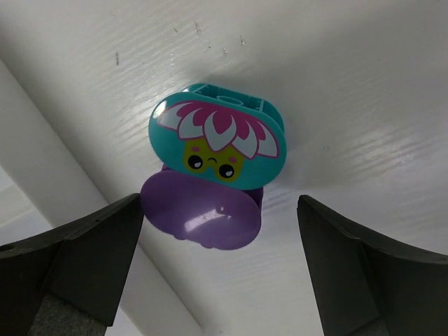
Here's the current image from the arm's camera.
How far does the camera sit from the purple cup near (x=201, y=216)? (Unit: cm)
The purple cup near (x=201, y=216) sits about 13 centimetres away.
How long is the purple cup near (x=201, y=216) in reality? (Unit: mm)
My estimate is 61 millimetres.
